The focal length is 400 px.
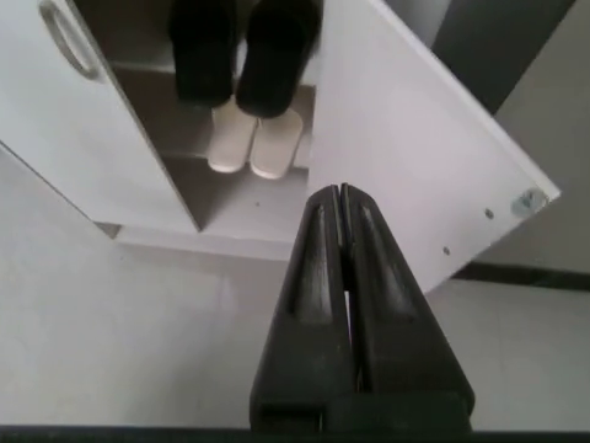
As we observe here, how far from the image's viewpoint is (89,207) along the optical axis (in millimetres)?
960

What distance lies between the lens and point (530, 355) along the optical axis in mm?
1085

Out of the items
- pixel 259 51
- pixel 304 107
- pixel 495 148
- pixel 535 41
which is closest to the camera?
pixel 495 148

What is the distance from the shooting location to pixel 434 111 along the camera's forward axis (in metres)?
0.331

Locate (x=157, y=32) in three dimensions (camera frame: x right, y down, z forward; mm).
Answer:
(-211, -292, 633)

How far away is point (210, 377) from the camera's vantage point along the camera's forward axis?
107.6 centimetres

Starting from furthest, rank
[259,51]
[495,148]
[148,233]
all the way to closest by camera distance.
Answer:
[148,233] > [259,51] > [495,148]

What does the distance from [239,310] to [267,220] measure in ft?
0.912

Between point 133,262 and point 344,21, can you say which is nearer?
point 344,21

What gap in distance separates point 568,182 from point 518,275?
49.2 centimetres

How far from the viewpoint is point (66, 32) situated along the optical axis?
1.508ft

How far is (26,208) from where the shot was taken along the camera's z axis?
1244 millimetres

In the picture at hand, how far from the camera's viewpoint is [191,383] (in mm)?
1071

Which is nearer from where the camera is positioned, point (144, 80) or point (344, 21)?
point (344, 21)

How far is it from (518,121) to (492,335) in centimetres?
76.8

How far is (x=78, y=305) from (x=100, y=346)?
134mm

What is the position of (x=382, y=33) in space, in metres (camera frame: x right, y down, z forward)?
(0.076, -0.161, 0.343)

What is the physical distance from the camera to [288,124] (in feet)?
2.769

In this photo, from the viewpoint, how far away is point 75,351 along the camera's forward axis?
110.0 cm

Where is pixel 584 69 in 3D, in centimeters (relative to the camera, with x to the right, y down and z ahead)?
(33.7, -17.7, 45.4)

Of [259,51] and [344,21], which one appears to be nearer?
[344,21]

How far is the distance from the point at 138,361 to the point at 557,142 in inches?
41.94

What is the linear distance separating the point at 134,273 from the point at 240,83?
2.562 feet
